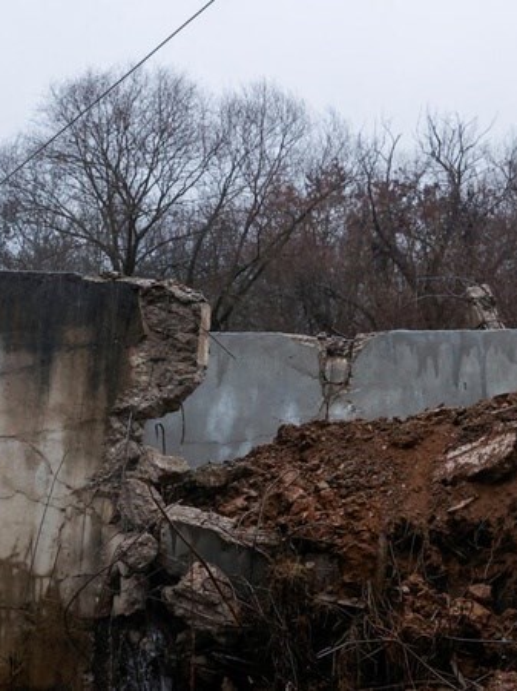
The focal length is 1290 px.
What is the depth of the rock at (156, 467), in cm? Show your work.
Edges: (135, 452), (189, 473)
Real size ≈ 30.6 cm
Size in the image = √((189 − 135)² + (473 − 452)²) = 58 px
Depth = focal length × real size ÷ size in the image = 1290 × 30.6 ÷ 58 = 680.6 cm
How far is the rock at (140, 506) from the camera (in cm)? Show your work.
Edges: (137, 478), (137, 529)
Real size ≈ 26.6 cm
Size in the image = 529 − 478 = 51 px
Depth = focal length × real size ÷ size in the image = 1290 × 26.6 ÷ 51 = 672.8 cm
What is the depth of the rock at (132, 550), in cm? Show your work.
Edges: (112, 552), (159, 552)
Real size ≈ 24.2 cm
Size in the image = 159 − 112 = 47 px
Depth = focal length × real size ÷ size in the image = 1290 × 24.2 ÷ 47 = 664.2 cm
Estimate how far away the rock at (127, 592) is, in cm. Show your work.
Edges: (129, 576), (129, 616)
Real size ≈ 20.6 cm
Size in the image = 616 − 576 = 40 px
Depth = focal length × real size ÷ size in the image = 1290 × 20.6 ÷ 40 = 664.4 cm
